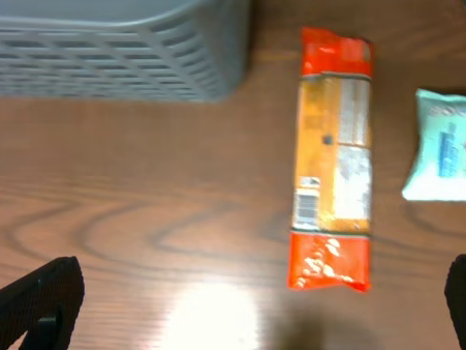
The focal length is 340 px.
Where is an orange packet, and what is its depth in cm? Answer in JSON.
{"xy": [330, 242], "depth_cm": 36.6}
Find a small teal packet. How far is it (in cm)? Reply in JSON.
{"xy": [445, 180], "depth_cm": 35.7}
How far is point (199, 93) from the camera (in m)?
0.360
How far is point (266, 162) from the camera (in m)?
0.415
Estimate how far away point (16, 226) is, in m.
0.426
